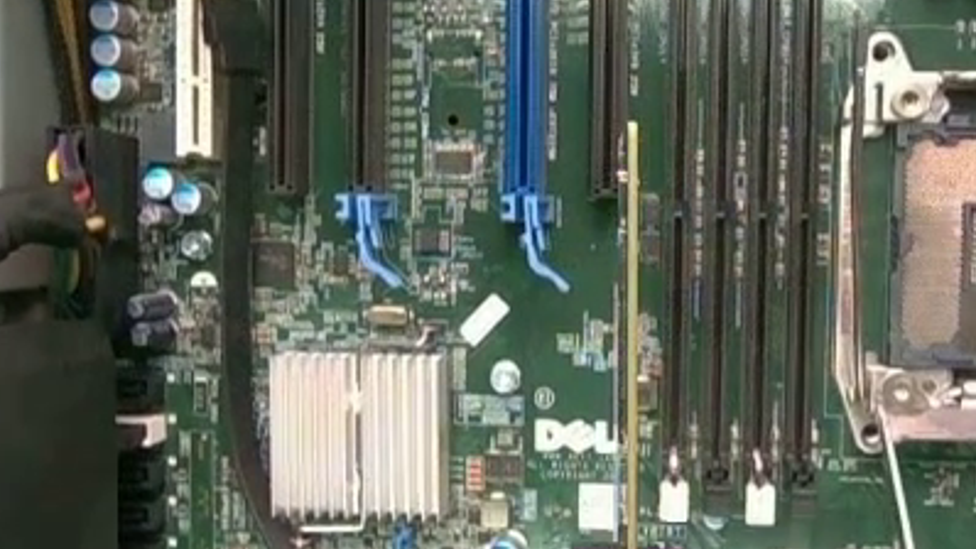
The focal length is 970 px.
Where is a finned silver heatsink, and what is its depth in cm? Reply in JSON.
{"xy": [356, 420], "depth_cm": 24.5}
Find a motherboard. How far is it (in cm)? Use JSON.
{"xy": [754, 199], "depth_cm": 23.8}
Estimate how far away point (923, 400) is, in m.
0.23
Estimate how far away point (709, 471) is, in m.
0.23
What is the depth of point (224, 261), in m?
0.24
